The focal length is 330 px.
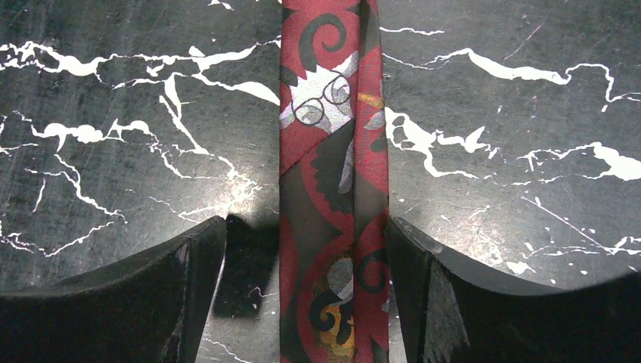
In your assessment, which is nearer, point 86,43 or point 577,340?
point 577,340

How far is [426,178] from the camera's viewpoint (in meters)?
0.154

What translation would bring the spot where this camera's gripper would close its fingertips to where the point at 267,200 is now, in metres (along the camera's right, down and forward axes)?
(-0.018, -0.010, 0.006)

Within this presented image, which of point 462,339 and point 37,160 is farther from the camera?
point 37,160

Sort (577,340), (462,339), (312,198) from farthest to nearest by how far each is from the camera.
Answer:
(312,198), (462,339), (577,340)

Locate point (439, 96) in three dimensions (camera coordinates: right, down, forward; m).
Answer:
(0.056, -0.042, 0.155)

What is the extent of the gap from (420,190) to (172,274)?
0.360 feet

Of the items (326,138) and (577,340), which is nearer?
(577,340)

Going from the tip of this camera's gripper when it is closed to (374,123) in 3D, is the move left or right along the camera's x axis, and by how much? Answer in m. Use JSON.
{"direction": "right", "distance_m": 0.032}

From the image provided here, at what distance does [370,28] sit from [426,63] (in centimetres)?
3.1

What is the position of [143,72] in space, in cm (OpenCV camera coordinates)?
(-8.7, -5.5, 15.9)

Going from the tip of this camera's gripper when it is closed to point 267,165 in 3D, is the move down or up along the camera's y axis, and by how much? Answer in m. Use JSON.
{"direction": "up", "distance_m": 0.027}

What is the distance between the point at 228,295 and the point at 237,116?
0.085 meters

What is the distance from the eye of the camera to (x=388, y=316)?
0.472 feet

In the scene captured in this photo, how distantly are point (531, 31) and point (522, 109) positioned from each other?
0.038 m

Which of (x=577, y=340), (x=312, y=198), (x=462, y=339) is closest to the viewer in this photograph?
(x=577, y=340)

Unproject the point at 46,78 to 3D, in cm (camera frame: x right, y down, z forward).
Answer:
(-13.6, -5.3, 16.0)

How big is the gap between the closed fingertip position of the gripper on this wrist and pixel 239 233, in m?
0.032

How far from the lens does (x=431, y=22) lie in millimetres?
156

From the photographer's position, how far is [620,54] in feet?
0.502

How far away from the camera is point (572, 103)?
153 millimetres

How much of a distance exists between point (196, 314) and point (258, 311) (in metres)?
0.044

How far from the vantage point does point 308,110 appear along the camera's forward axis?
0.149 metres

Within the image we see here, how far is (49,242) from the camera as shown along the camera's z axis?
6.21 inches

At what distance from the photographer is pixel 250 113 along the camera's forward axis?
15.7cm

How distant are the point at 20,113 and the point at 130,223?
7.8cm

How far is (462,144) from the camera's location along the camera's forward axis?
154 mm
